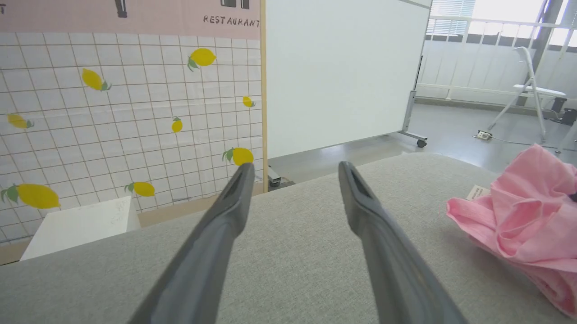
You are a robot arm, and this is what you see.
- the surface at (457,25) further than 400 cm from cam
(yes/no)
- no
